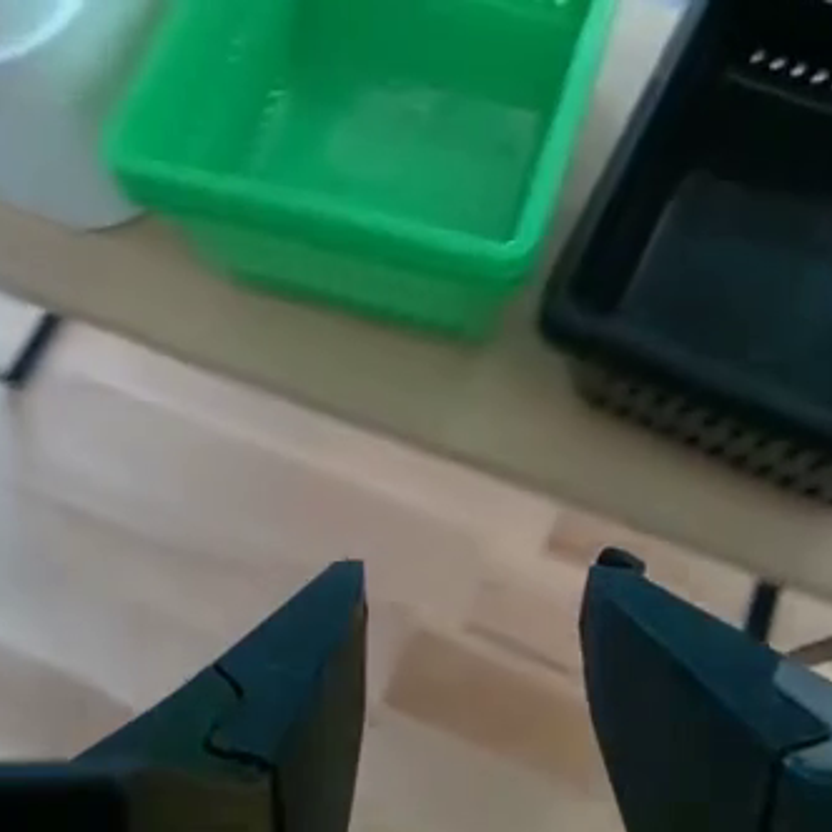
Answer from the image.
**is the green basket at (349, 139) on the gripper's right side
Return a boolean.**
false

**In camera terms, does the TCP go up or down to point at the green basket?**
up

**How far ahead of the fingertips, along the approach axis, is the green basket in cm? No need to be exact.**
21

